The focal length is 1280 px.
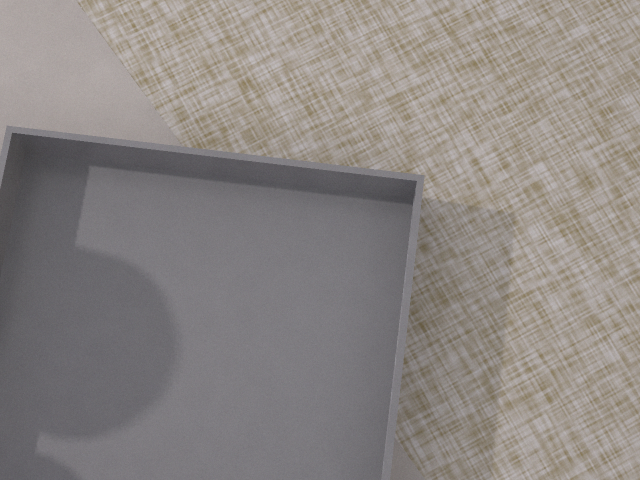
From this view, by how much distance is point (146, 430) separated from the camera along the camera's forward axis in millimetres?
537

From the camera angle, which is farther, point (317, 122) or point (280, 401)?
point (317, 122)

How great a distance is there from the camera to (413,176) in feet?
1.772

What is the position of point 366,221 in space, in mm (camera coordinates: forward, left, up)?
(562, -20, 8)

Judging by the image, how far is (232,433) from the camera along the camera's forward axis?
536mm

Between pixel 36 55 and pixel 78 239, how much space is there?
0.093 m

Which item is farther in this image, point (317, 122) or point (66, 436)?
point (317, 122)

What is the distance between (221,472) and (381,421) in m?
0.070

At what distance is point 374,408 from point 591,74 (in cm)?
18.3

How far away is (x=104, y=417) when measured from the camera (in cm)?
53.9

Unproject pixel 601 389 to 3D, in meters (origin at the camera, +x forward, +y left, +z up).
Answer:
(0.543, -0.119, -0.063)

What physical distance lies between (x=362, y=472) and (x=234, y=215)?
0.125m

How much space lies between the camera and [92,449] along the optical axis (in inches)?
21.06

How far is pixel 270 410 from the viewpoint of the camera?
539 millimetres

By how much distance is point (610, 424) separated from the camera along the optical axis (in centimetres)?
53.9

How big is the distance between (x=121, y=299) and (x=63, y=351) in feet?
0.108

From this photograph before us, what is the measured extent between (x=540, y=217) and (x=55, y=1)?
24.4 centimetres

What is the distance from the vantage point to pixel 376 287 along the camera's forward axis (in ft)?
1.815

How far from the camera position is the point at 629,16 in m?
0.591

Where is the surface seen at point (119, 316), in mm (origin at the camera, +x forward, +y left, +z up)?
(551, 86, -33)
